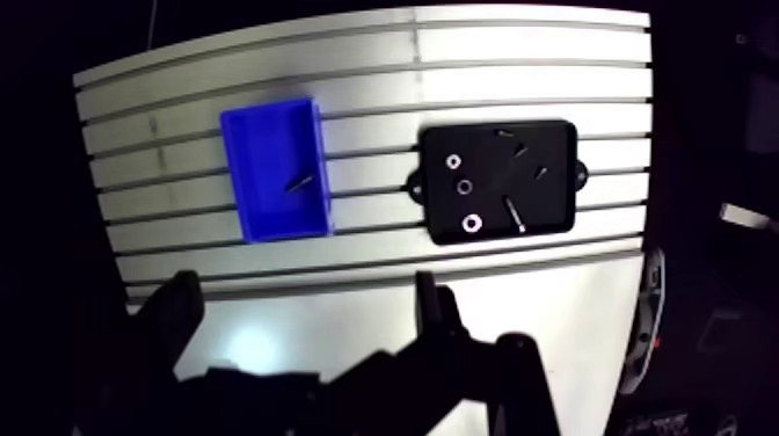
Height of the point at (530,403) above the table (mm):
465
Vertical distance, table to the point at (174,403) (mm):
471
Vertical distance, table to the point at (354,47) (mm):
0
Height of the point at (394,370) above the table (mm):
455
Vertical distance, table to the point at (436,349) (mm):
444
